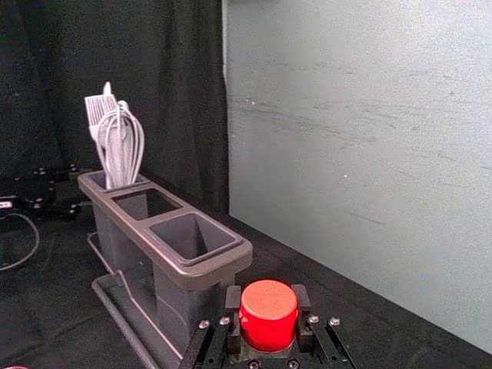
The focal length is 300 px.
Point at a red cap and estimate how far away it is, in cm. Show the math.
Pixel: (268, 314)
Edges: (269, 280), (269, 351)
Span in pixels = 351 - 280 = 71 px
Physical span ≈ 3.1 cm
Distance from the camera = focal length * physical span / span in pixels = 300 * 3.1 / 71 = 13.1 cm
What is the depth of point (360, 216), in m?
0.727
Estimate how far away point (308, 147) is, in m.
0.787
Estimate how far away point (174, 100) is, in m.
0.929
